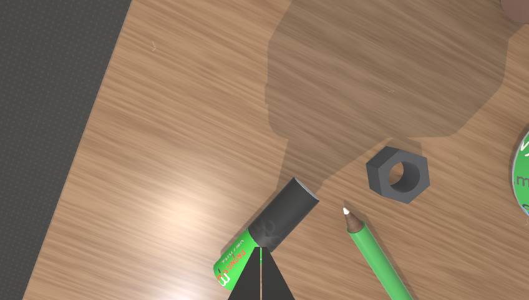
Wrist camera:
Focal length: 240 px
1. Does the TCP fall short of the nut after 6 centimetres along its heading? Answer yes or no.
No.
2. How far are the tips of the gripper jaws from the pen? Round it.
7 centimetres.
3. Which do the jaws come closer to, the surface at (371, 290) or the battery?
The battery.
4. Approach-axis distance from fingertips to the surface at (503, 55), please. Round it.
3 centimetres.
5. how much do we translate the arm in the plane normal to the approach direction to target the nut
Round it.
8 centimetres to the right, then 3 centimetres up.
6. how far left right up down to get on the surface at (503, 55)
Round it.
13 centimetres to the right, then 9 centimetres up.
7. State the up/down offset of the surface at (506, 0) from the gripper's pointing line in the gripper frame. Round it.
12 centimetres up.
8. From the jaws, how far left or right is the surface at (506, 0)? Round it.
12 centimetres to the right.
